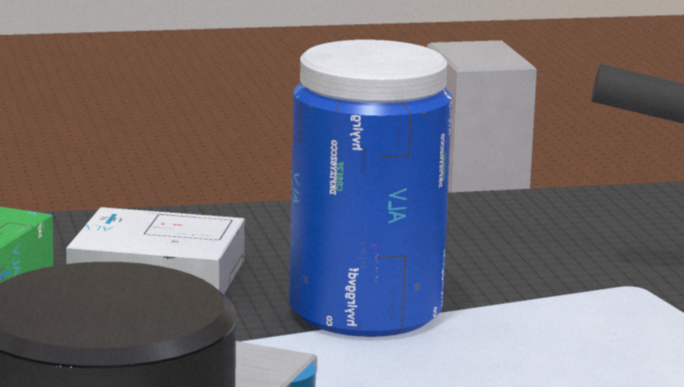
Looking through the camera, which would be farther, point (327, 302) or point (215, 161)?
point (215, 161)

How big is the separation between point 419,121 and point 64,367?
47.8 cm

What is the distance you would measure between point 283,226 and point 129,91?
12.110 feet

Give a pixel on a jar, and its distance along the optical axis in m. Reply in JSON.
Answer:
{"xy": [369, 187], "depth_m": 1.104}

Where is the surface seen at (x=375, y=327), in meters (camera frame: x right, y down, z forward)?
(0.018, 0.071, 1.128)

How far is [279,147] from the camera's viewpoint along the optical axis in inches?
179.70

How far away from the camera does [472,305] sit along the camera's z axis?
1.19 meters

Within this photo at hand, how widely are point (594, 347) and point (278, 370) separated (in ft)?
1.42

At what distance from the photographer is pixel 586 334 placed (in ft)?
3.77

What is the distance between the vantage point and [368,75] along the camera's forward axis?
1.09m

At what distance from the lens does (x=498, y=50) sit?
2779 millimetres

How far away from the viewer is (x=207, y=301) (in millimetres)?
689

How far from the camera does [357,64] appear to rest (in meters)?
1.11

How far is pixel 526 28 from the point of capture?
18.549 ft

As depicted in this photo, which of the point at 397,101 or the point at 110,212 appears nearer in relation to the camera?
the point at 397,101

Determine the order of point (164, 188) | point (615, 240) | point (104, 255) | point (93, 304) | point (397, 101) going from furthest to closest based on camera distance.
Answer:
point (164, 188) > point (615, 240) > point (104, 255) > point (397, 101) > point (93, 304)

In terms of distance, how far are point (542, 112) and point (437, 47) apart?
2125 millimetres

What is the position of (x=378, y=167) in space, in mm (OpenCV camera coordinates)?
(19, -13, 1101)
